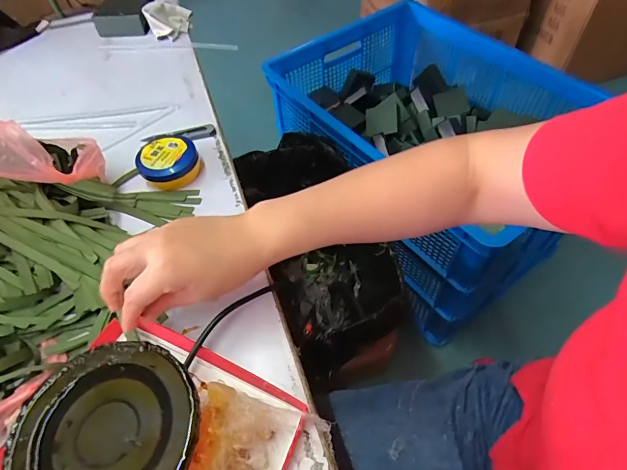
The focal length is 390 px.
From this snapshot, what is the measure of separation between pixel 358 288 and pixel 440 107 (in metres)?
0.607

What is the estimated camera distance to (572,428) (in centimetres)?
22.8

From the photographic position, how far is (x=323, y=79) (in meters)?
1.198

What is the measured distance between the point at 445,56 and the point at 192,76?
2.924 feet

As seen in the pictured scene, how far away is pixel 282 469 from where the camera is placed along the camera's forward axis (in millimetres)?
284

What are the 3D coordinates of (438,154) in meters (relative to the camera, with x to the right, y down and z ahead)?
(0.107, -0.069, 0.332)

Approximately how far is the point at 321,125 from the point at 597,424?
33.13 inches

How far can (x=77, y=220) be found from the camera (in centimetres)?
42.0

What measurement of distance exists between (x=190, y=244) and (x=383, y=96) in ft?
3.690

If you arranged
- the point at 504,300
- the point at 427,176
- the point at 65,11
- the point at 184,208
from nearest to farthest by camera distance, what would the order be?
1. the point at 427,176
2. the point at 184,208
3. the point at 504,300
4. the point at 65,11

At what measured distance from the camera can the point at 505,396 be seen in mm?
413

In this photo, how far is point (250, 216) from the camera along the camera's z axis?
0.325 metres

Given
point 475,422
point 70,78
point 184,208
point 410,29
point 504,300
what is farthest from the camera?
point 410,29

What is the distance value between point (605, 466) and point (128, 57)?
2.641 ft

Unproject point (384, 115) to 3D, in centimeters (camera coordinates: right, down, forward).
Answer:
(20.8, -34.9, 113.1)

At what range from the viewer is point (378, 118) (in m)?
1.133

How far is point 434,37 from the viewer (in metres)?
1.173

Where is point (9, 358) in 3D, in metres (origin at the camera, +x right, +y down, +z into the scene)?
(-0.271, 0.110, 0.343)

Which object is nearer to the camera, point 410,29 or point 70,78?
point 70,78

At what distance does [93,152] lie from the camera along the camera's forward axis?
0.432 meters

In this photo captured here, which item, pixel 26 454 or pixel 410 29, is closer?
pixel 26 454

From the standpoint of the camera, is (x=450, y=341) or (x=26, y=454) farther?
(x=450, y=341)

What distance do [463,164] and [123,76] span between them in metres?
0.580
